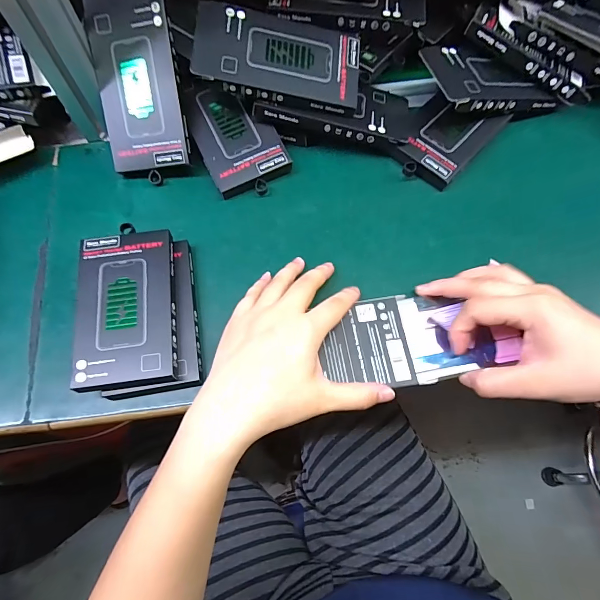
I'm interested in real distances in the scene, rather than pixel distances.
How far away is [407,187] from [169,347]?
0.276 metres

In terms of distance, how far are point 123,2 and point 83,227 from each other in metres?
0.199

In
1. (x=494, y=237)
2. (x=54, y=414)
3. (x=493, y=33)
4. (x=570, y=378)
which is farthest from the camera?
(x=493, y=33)

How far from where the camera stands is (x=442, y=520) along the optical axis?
0.383 meters

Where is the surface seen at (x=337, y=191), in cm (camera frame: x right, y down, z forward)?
(3.8, -10.7, 36.8)

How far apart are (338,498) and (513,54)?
519 millimetres

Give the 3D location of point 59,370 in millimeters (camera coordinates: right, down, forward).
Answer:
(-206, 62, 289)

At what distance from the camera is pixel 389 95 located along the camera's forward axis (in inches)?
15.73

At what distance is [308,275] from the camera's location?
0.959 ft

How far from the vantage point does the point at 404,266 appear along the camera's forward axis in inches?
12.85

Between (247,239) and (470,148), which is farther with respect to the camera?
(470,148)

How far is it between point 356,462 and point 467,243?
0.275 metres

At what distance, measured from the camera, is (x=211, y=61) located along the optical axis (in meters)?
0.332

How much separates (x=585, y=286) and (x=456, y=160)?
16.8 cm

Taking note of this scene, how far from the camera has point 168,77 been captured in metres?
0.342

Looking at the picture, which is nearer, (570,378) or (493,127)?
(570,378)

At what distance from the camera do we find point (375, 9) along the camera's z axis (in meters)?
0.374

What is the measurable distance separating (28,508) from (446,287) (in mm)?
735

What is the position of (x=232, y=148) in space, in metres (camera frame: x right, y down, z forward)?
(-0.067, -0.146, 0.361)

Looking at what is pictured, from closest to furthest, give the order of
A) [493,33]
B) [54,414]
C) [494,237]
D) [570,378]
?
[570,378] → [54,414] → [494,237] → [493,33]

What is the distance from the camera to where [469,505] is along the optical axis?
84.5cm

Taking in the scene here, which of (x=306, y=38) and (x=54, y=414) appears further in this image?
(x=306, y=38)

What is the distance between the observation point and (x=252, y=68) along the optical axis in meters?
0.340
